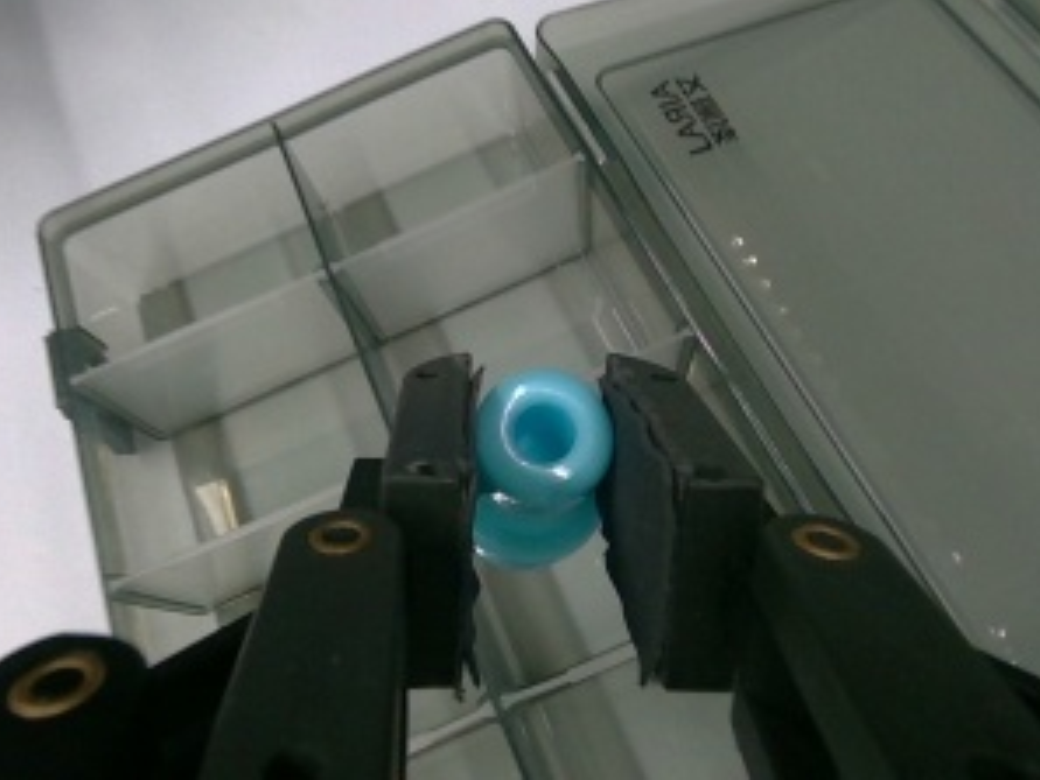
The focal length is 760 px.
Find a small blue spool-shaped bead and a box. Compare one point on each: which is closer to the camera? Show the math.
Small blue spool-shaped bead: pixel (537, 466), depth ≈ 9.4 cm
Box: pixel (299, 323), depth ≈ 18.4 cm
Compare the depths: 9.4 < 18.4
Answer: small blue spool-shaped bead
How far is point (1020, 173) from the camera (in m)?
0.198
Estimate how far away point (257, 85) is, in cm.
25.4
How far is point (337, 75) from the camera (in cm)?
25.1
